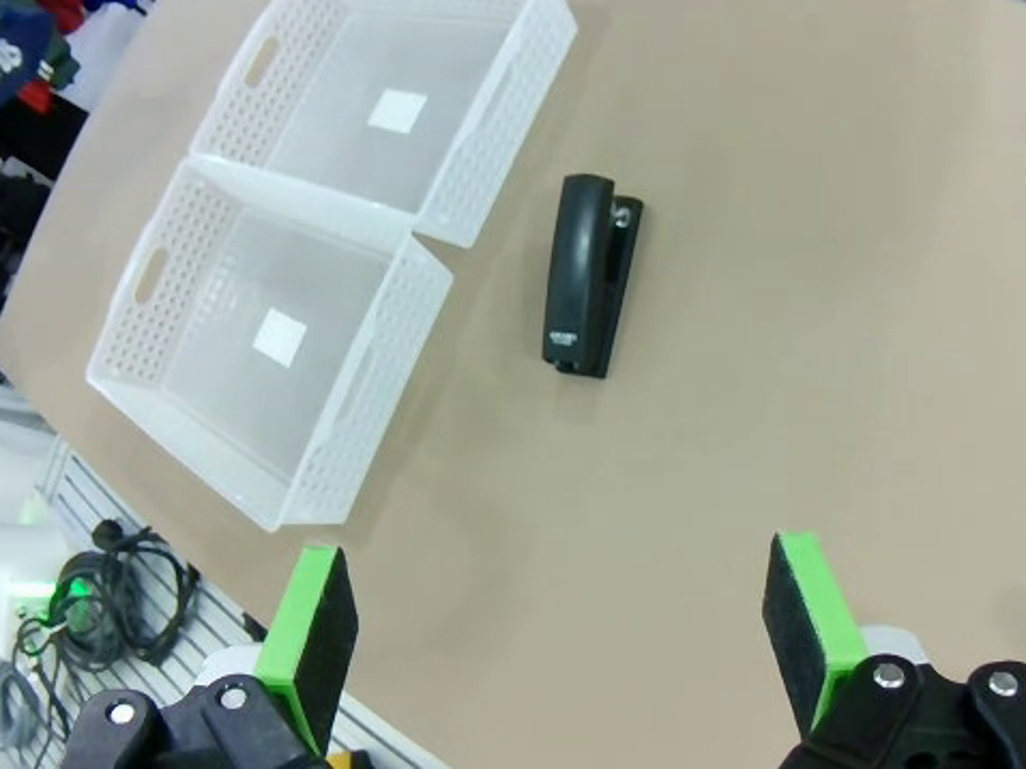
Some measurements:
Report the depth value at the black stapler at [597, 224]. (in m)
0.448 m
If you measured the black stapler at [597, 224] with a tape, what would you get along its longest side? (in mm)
116 mm
